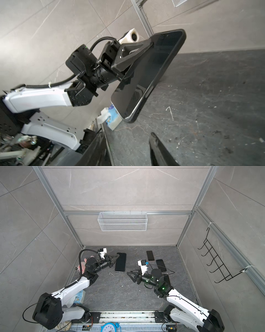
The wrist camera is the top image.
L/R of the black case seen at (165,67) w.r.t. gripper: right
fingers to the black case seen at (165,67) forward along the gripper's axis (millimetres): 59
